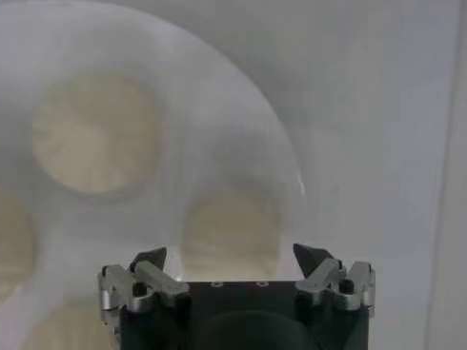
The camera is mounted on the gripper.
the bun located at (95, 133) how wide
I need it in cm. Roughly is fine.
approx. 8 centimeters

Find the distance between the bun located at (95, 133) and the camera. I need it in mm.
approx. 218 millimeters

